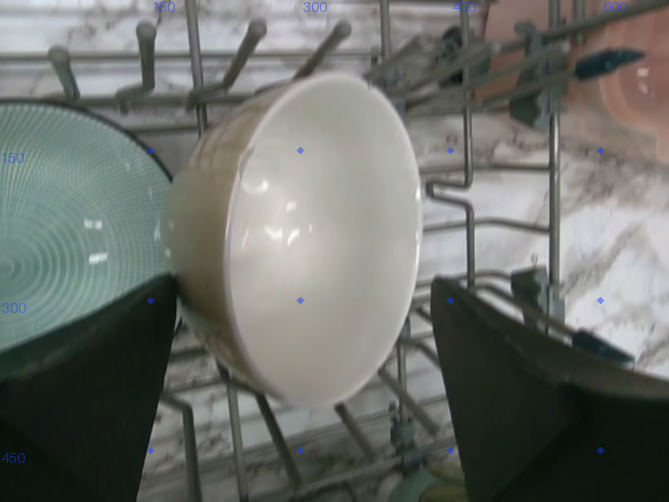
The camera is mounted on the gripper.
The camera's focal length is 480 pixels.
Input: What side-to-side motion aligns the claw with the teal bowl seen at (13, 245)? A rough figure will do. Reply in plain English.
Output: Around 113 mm left.
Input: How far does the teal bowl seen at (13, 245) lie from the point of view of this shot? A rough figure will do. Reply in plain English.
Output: Maybe 184 mm.
